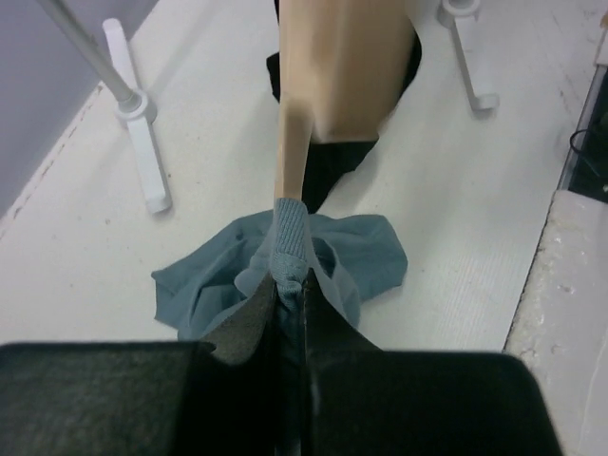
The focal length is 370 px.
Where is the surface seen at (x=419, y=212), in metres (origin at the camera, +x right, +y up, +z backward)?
(0.142, 0.024, -0.481)

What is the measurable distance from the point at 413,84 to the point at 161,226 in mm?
417

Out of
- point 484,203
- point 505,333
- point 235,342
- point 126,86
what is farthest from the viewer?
point 126,86

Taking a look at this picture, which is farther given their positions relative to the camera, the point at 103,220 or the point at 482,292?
the point at 103,220

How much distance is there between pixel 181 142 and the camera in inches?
21.82

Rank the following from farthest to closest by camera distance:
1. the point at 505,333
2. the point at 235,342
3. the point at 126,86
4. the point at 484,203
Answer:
the point at 126,86
the point at 484,203
the point at 505,333
the point at 235,342

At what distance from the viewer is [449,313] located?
1.439 ft

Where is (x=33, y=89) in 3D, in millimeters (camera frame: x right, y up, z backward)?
(-421, 215, -558)

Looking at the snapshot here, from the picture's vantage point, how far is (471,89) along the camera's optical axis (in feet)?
1.667

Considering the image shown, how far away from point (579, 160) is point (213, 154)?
0.495 meters

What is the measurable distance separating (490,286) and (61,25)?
583mm

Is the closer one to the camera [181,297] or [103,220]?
[181,297]

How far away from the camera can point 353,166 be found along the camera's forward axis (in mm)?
501

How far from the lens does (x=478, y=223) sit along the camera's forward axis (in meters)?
0.468

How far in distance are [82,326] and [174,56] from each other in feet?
1.442

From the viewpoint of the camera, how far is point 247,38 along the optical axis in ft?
1.975

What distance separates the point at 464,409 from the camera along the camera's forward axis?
3.5 centimetres

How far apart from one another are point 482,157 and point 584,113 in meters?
0.155

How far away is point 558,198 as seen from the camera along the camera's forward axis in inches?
18.16

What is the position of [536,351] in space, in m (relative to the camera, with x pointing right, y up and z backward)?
(0.253, -0.134, -0.410)

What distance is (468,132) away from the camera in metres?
0.507

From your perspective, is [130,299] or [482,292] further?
[130,299]

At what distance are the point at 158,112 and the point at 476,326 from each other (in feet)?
1.787
